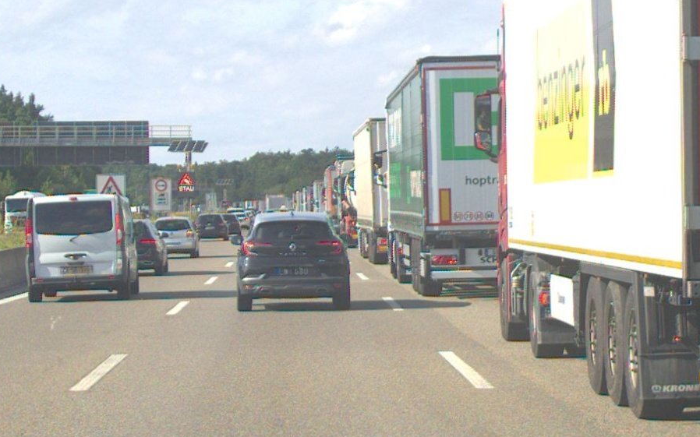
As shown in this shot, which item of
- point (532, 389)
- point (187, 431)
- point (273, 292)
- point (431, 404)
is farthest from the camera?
point (273, 292)

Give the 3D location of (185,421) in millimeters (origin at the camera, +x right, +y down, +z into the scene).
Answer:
(-1207, 1472, 19506)

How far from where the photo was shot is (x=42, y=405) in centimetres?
2115

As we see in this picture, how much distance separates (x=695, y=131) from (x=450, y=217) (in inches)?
1081

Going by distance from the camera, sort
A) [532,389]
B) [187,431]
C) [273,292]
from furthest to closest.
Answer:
[273,292] > [532,389] > [187,431]

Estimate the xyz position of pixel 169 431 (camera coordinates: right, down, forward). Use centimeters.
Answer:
(-127, 149, 1872)

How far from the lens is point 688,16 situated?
1739 centimetres

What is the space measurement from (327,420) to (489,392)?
326 centimetres

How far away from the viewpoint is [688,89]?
1722 centimetres

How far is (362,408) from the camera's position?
20.6m

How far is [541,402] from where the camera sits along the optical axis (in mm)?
21290

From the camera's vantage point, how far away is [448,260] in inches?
1779

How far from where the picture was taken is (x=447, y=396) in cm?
2205

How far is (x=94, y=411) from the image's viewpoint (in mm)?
20324

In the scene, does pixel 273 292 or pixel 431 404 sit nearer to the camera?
pixel 431 404

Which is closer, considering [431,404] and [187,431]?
[187,431]

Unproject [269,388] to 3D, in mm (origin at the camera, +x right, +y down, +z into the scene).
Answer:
(-703, 1469, 23193)

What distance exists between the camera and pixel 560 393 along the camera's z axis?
72.7 feet

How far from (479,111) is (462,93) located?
38cm

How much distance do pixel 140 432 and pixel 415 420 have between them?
212 cm

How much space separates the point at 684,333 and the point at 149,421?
12.8 feet

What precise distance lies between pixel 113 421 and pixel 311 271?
69.6 feet
